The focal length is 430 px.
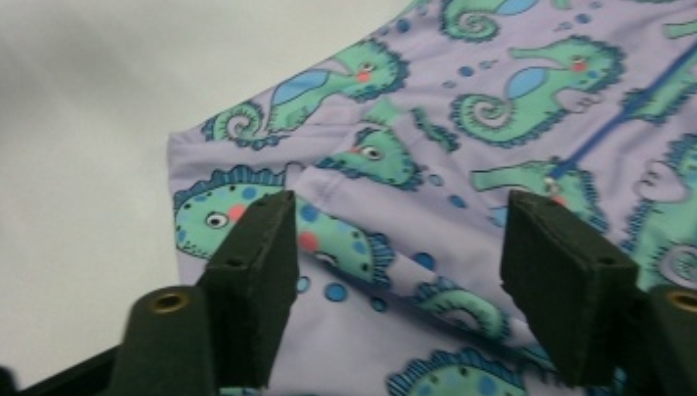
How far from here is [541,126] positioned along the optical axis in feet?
0.695

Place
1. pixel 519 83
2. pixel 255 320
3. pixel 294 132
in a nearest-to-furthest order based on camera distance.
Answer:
pixel 255 320, pixel 294 132, pixel 519 83

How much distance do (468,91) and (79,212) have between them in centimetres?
20.1

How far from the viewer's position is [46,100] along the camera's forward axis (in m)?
0.236

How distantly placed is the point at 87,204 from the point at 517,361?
190 millimetres

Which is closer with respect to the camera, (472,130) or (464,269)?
(464,269)

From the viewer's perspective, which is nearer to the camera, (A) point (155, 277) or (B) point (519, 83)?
(A) point (155, 277)

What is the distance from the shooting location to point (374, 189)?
0.151 meters

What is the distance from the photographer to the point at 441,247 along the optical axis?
0.143 m

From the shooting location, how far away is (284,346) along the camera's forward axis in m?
0.151

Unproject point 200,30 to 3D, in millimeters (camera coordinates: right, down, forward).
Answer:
(-94, -107, 274)

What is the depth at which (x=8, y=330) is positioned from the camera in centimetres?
16.2

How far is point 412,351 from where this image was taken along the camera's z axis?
0.149 meters

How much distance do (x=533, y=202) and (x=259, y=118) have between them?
16.1 cm

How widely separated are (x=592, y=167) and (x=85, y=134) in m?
0.251

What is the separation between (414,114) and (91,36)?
0.691 ft

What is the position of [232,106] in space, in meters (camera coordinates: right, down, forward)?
(-0.062, -0.049, 0.230)

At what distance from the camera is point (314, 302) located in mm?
158

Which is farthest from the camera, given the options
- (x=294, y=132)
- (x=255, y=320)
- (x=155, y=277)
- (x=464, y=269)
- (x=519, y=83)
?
(x=519, y=83)

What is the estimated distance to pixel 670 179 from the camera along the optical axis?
0.192 meters

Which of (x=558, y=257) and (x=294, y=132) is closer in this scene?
(x=558, y=257)

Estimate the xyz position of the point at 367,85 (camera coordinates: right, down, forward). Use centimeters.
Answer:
(1.1, -6.3, 23.8)

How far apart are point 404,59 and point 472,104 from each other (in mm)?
54
